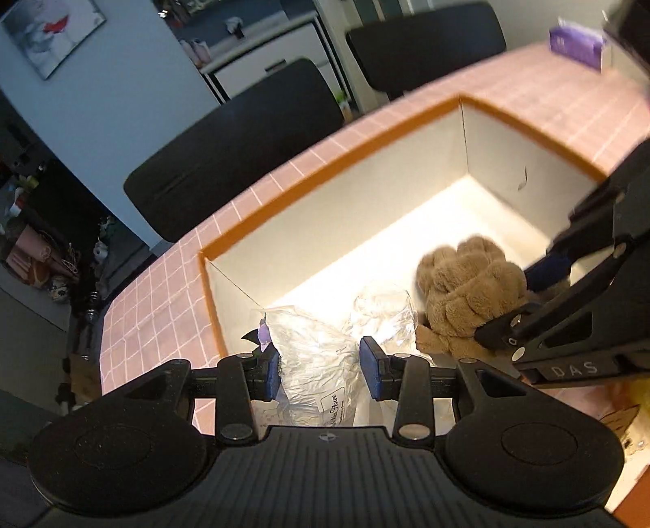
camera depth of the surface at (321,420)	0.12 m.
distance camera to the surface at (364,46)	0.48 m.
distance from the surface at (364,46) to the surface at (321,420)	0.63 m.
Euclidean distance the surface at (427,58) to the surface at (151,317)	0.70 m.
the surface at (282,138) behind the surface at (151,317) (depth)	0.11 m.
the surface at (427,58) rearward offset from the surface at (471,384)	0.42 m.
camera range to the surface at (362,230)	0.30 m.
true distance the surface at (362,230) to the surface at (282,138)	0.30 m.
